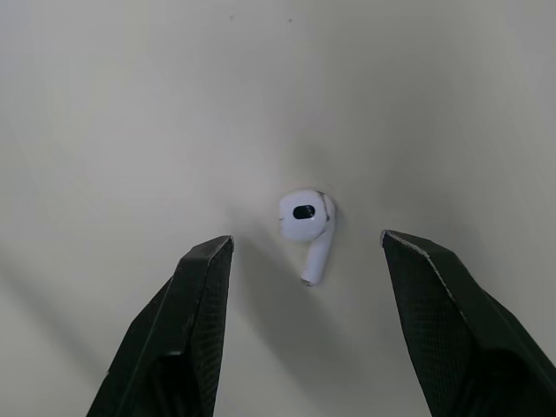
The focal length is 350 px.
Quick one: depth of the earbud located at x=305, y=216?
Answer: I'd say 4.2 inches.
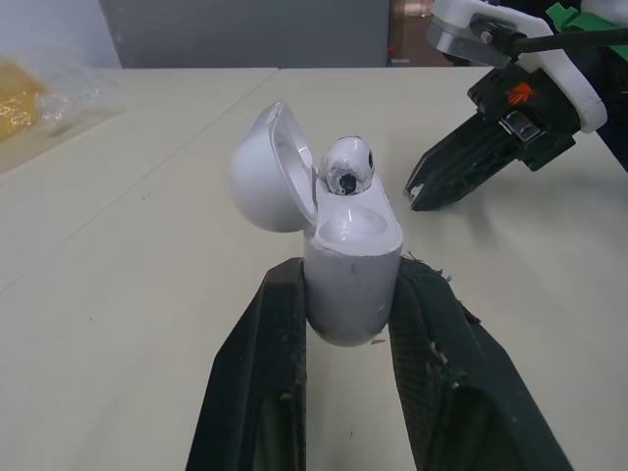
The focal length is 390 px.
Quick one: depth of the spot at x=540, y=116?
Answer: I'd say 8.2 inches.
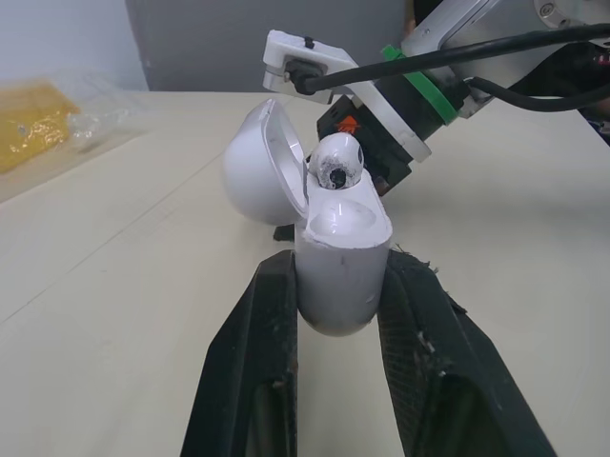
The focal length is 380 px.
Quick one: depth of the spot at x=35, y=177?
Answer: I'd say 16.3 inches.
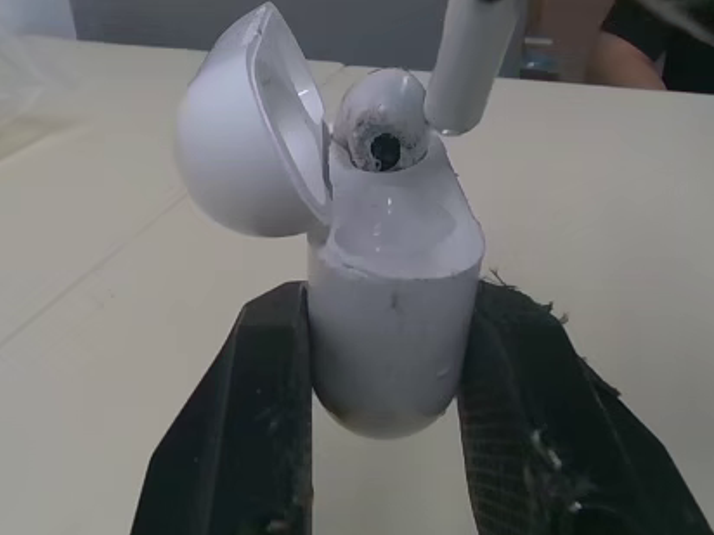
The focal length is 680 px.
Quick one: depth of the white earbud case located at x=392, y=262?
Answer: I'd say 2.9 inches.
